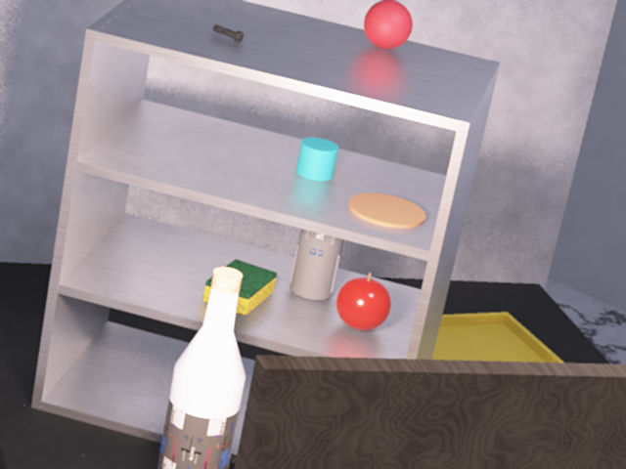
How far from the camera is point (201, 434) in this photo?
210.9 cm

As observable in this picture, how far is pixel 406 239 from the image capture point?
2.21 m

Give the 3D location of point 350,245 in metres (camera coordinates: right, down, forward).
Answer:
(0.054, 0.016, 2.877)

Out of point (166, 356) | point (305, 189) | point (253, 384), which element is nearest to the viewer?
point (253, 384)

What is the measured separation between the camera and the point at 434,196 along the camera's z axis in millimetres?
2347

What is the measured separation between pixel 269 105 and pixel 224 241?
308mm

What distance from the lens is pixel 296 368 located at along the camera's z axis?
4.524ft

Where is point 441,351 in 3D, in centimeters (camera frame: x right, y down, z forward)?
(17.4, 15.8, 271.1)

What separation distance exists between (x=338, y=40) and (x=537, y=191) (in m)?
0.70

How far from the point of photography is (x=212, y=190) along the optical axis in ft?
7.34

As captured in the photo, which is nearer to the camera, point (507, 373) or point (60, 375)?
point (507, 373)

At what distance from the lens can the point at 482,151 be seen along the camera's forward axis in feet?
9.44

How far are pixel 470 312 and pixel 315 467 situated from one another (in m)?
1.46

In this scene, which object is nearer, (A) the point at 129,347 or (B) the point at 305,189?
(B) the point at 305,189

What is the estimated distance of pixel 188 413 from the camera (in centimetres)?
210.4

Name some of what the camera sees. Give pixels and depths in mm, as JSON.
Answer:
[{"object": "coaster", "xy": [386, 210], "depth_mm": 2267}, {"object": "cylinder", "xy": [317, 158], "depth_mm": 2314}]

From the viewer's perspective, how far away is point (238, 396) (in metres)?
2.11

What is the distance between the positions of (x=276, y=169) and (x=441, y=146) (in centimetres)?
56.7
